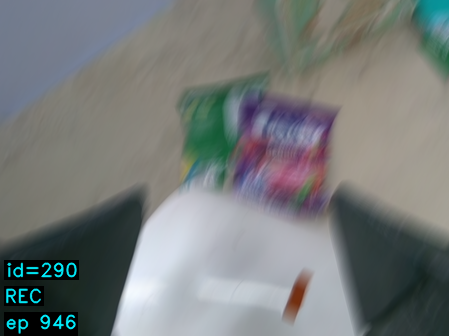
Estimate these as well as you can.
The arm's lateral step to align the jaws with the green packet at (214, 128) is 4.9 centimetres left.
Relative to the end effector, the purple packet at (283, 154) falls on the right.
